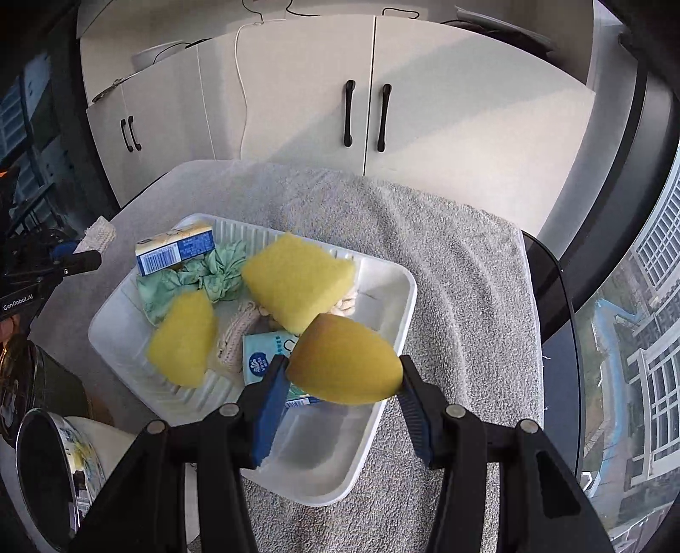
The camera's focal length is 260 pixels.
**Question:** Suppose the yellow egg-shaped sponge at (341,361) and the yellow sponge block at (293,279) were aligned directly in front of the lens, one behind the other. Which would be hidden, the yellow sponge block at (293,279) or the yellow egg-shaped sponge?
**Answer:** the yellow sponge block

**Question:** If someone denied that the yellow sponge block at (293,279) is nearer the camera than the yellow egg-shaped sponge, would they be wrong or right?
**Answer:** right

